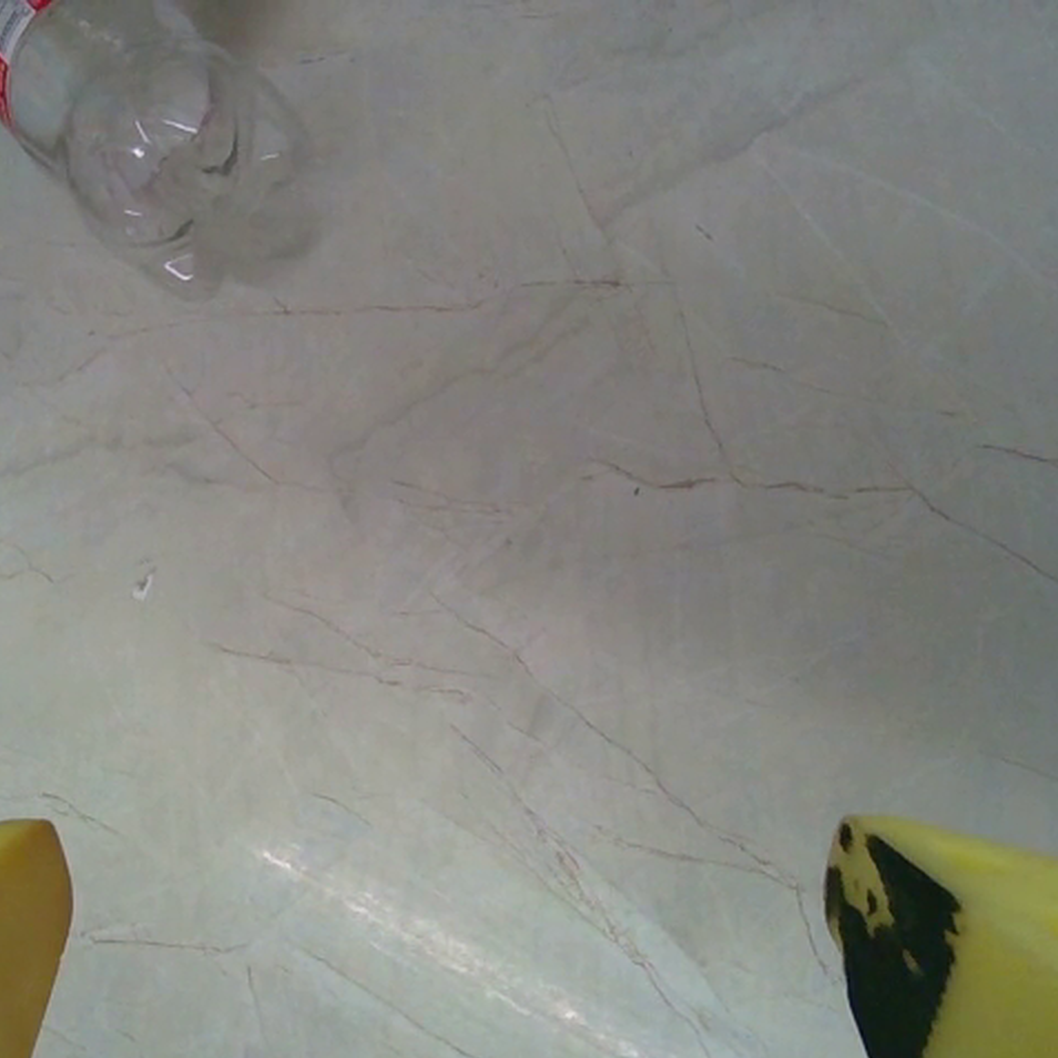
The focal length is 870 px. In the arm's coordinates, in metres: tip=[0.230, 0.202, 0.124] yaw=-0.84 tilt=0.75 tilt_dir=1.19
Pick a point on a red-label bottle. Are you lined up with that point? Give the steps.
Red-label bottle: pixel (127, 123)
Spot straight below the gripper: (636, 783)
Gap right in the image ~ -0.105 m
Gap up in the image ~ 0.159 m
Image right, in the arm's axes = (cos(yaw), sin(yaw)) = (cos(-0.84), sin(-0.84)) = (0.667, -0.745)
Image up, in the arm's axes = (-sin(yaw), cos(yaw)) = (0.745, 0.667)
Move = gap right * image right + gap up * image up = -0.105 * (0.667, -0.745) + 0.159 * (0.745, 0.667) = (0.048, 0.184) m
Goal = tip + move = (0.230, 0.202) + (0.048, 0.184) = (0.278, 0.386) m
Length of the move = sqrt(0.048**2 + 0.184**2) = 0.190 m
Lined up (within 0.02 m)? 0.190 >= 0.02, so no
